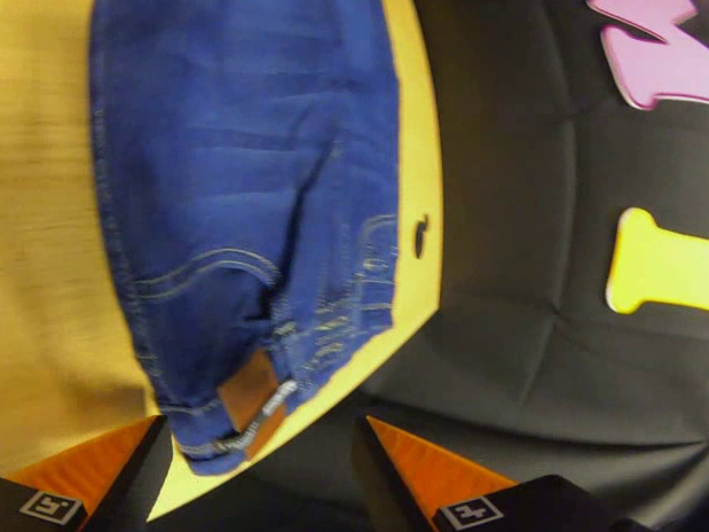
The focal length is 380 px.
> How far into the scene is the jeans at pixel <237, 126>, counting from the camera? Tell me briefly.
Depth: 6.3 inches.
